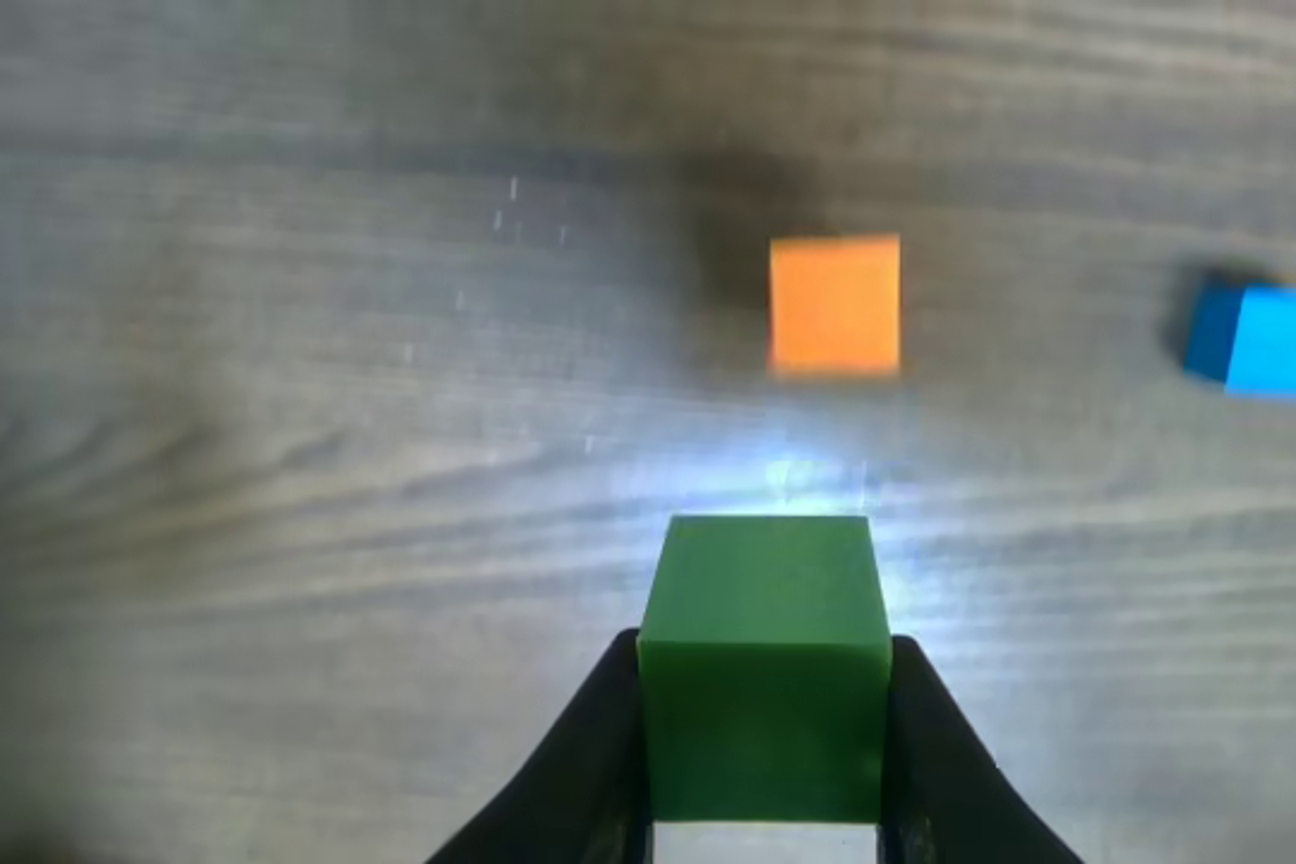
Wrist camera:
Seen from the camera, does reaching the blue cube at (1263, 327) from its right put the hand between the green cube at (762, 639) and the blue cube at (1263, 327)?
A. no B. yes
A

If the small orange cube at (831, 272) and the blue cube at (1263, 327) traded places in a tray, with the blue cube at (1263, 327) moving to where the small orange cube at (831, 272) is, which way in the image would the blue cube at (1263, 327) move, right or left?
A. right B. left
B

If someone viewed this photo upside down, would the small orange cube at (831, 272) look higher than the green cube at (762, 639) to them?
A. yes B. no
B

